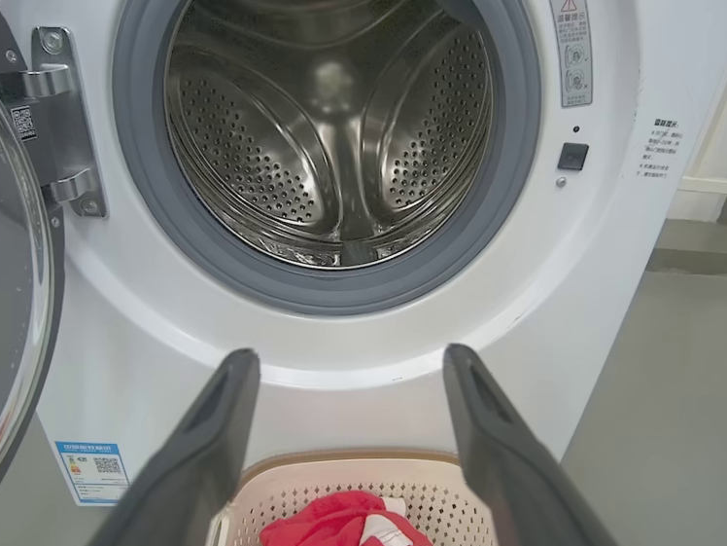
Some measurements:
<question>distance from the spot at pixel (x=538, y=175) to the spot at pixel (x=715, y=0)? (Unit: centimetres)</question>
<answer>16.3cm.</answer>
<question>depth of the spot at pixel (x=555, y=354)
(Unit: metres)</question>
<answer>0.465m.</answer>
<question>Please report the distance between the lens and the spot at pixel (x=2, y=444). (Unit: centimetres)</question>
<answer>25.6cm.</answer>
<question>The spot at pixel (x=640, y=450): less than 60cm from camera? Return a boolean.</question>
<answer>False</answer>
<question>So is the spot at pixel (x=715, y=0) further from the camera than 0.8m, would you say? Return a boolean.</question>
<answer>False</answer>
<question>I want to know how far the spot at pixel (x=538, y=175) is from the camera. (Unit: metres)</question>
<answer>0.410m.</answer>
